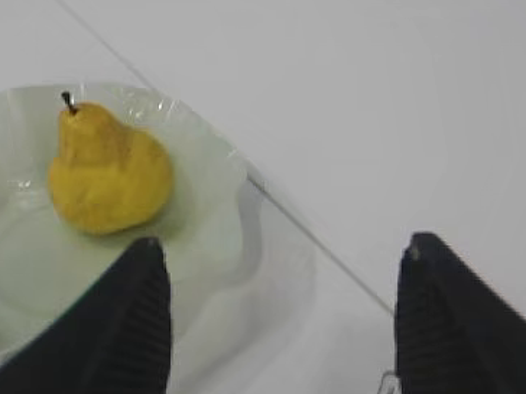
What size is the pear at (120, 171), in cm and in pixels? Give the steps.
Actual size ≈ 7.2 cm
Endpoints: (54, 159), (173, 182)
Size in the image = √((173 − 54)² + (182 − 159)²) = 121 px
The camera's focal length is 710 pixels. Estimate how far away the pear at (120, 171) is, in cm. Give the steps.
Depth = focal length × actual size ÷ size in the image = 710 × 7.2 ÷ 121 = 42.2 cm
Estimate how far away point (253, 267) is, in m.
0.44
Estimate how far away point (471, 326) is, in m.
0.09
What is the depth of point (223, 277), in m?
0.43
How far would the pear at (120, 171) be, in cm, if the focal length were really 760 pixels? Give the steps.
Depth = focal length × actual size ÷ size in the image = 760 × 7.2 ÷ 121 = 45.2 cm
